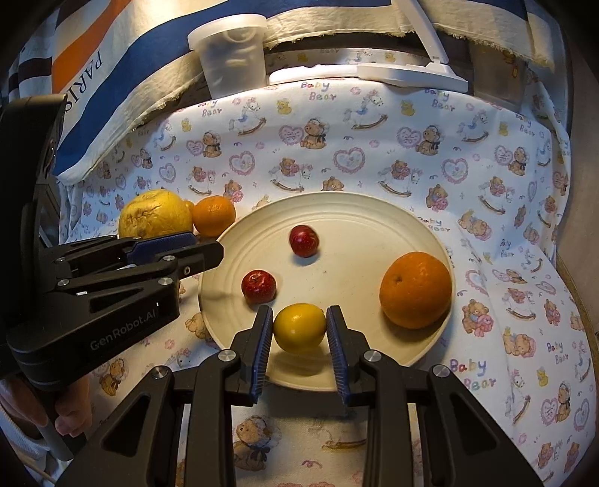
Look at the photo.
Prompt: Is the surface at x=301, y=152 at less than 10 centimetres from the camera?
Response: nope

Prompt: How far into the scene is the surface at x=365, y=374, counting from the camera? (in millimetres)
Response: 72 millimetres

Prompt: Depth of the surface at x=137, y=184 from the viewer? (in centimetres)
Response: 31.4 centimetres

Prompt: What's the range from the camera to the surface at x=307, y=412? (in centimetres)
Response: 11.1 centimetres

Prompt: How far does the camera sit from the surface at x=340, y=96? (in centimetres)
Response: 19.4 centimetres

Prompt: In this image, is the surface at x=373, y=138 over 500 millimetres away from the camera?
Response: nope

